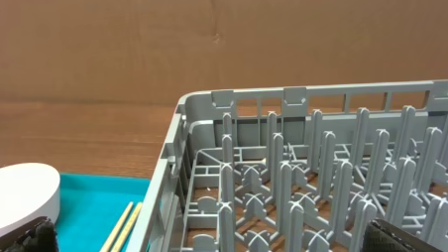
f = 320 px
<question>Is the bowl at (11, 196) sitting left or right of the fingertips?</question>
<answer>Relative to my fingers, the bowl at (11, 196) is on my left.</answer>
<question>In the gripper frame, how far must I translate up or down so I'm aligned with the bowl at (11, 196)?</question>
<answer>The gripper's vertical error to the bowl at (11, 196), expressed in its own frame, is 16.8 centimeters down.</answer>
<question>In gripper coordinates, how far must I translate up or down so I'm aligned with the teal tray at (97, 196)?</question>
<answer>The up/down offset of the teal tray at (97, 196) from the tool axis, in the gripper's frame, is 19.0 centimeters down.</answer>
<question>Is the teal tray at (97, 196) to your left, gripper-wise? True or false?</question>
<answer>true</answer>
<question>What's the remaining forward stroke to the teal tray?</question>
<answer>In the pointing direction, the distance still to close between the jaws and the teal tray is 25.7 centimeters.</answer>
